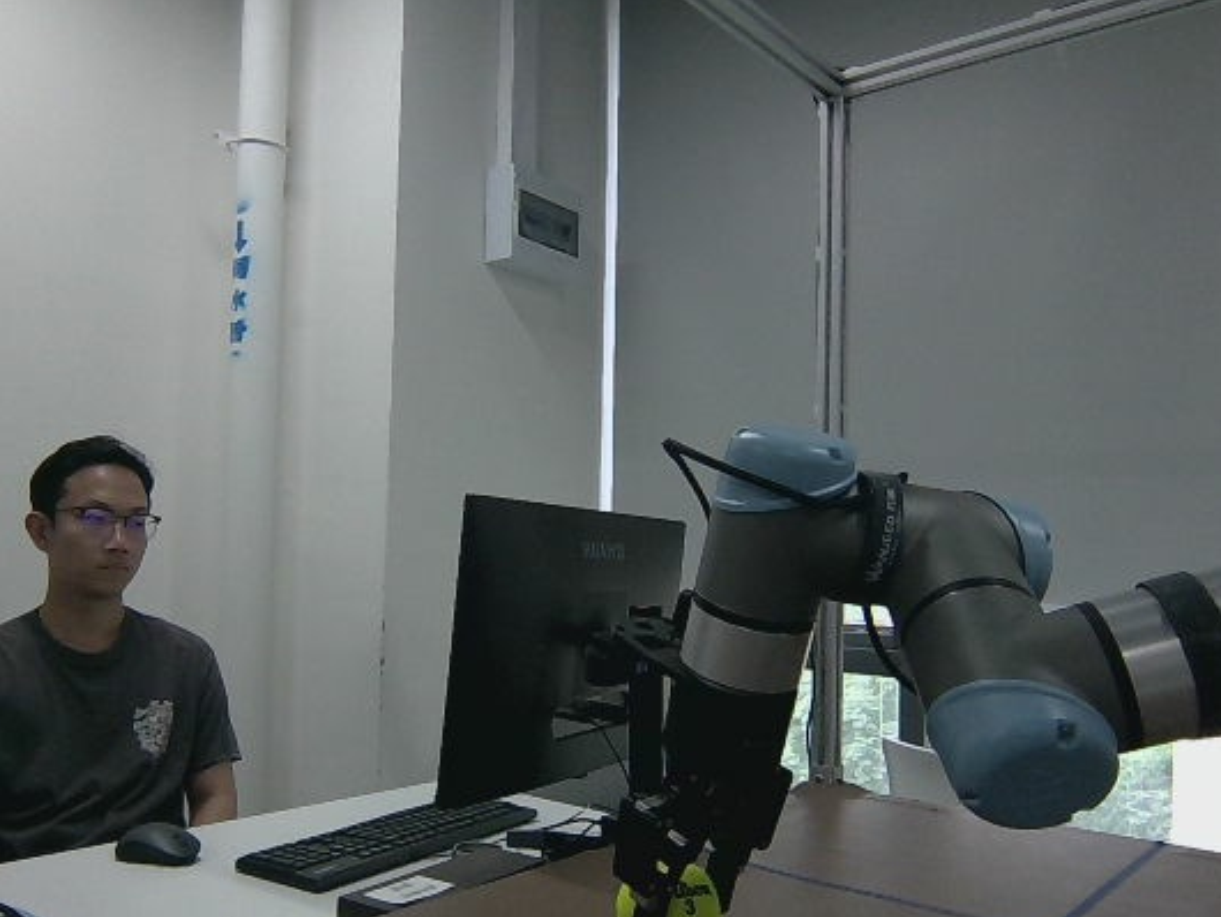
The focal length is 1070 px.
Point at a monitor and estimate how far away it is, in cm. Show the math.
Pixel: (554, 574)
Opposite edges: (548, 785), (575, 507)
Span in the image = sqrt((575 - 548)**2 + (785 - 507)**2) = 279 px
Physical span ~ 31.3 cm
Distance from the camera = focal length * physical span / span in the image = 1070 * 31.3 / 279 = 120.0 cm
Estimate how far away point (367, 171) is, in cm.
245.5
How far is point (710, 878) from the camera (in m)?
0.70
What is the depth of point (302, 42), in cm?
259.6
